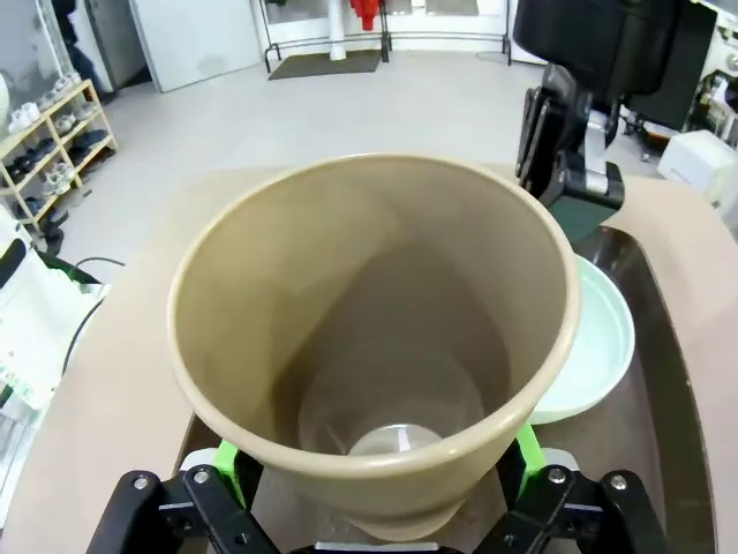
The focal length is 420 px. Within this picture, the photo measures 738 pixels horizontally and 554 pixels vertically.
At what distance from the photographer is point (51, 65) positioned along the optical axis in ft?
6.843

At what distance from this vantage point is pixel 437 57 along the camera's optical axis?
3068 millimetres

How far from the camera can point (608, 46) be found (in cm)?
12.4

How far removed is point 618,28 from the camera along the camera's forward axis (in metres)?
0.117

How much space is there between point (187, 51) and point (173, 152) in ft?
4.971

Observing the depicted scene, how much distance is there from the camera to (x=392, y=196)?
0.129 metres

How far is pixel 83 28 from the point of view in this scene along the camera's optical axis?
294.0 cm

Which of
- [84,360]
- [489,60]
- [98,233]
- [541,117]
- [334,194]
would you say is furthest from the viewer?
[489,60]

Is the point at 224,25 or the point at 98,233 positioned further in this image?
the point at 224,25

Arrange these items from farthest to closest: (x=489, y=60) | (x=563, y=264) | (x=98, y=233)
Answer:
(x=489, y=60)
(x=98, y=233)
(x=563, y=264)

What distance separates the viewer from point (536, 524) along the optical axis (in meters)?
0.075

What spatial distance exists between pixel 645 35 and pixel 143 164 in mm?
2813

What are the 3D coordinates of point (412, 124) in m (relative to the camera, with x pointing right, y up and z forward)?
(0.220, 0.923, 2.258)

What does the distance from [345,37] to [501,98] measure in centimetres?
154.3

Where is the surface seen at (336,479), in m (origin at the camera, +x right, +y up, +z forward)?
(-0.006, -0.032, 0.064)

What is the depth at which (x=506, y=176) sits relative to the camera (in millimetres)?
377

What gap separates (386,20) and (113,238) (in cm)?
269.9

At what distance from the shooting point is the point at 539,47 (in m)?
0.146

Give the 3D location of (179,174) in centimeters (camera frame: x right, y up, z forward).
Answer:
(-111.7, 63.9, 217.1)

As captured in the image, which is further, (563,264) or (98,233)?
(98,233)

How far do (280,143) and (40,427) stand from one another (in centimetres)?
222.4

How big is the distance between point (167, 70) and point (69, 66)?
1062 mm

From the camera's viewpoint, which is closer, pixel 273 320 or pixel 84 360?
pixel 273 320
